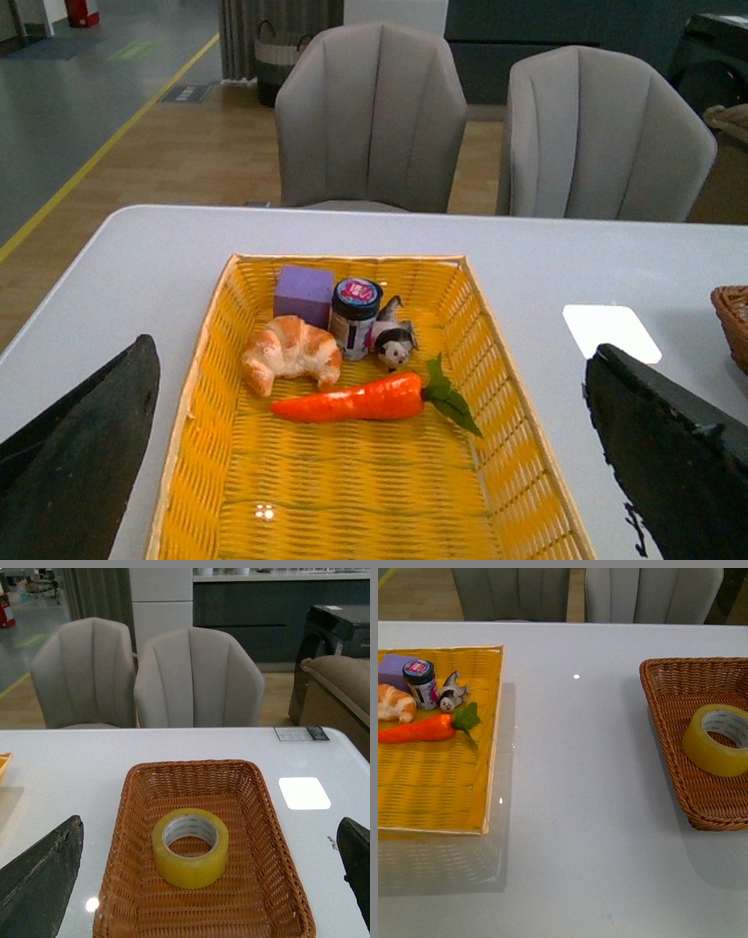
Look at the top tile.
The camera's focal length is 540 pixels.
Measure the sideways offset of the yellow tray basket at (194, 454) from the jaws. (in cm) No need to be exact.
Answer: left by 10 centimeters
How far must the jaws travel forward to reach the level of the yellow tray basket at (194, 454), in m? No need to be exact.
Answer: 0.19 meters
